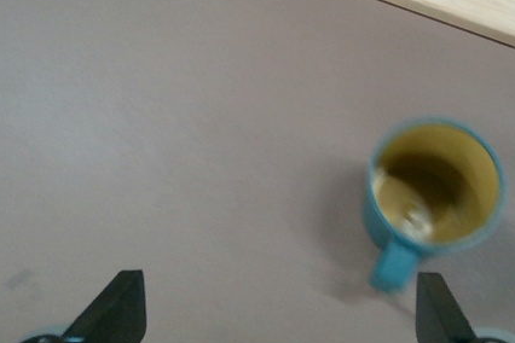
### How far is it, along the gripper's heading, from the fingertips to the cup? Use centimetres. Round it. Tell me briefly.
20 cm more.

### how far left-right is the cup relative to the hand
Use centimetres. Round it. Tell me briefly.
Just about 11 cm right.

